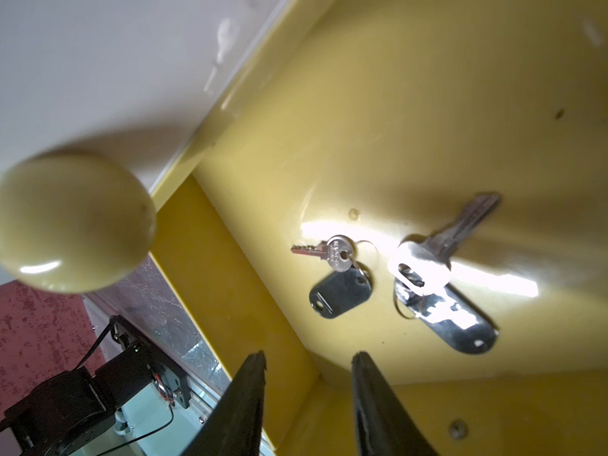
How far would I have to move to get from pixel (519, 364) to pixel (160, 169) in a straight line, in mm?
160 millimeters.

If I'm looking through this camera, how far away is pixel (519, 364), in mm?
114 millimeters.

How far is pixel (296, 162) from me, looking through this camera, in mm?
138 millimeters.

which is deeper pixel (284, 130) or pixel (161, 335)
Pixel (161, 335).

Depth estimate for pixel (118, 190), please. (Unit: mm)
56 millimeters.

